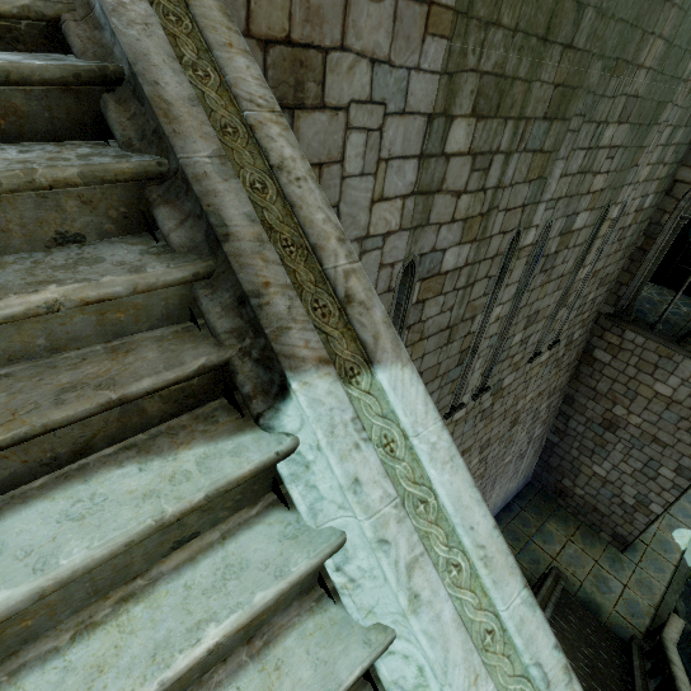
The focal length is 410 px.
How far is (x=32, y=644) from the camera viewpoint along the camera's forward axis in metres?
1.10

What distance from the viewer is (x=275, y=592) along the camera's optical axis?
4.15ft

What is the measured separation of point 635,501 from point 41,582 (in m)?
15.8

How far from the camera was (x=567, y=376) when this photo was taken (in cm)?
1242

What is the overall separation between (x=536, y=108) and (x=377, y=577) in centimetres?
500

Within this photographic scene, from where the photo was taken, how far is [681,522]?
47.3ft

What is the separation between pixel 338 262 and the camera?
1701 millimetres

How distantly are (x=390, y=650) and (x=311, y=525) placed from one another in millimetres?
526

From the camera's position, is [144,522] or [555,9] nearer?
[144,522]

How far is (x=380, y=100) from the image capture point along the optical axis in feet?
10.4

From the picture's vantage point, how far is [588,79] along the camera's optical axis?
16.0 ft

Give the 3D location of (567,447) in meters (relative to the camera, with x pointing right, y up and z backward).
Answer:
(7.74, -3.59, -13.67)

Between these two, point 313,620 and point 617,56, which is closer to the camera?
point 313,620

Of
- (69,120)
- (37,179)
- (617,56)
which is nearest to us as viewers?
(37,179)

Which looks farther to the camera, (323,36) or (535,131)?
(535,131)

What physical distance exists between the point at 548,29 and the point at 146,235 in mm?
4405

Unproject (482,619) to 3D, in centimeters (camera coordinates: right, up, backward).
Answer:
(52, -103, -146)

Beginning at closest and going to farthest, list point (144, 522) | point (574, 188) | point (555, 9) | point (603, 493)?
point (144, 522), point (555, 9), point (574, 188), point (603, 493)

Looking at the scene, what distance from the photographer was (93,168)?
4.84ft

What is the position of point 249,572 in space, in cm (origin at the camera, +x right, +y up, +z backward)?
(-31, -74, -130)

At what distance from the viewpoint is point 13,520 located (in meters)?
1.15

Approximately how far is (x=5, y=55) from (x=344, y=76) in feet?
6.34

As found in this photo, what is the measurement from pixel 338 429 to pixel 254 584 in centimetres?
56
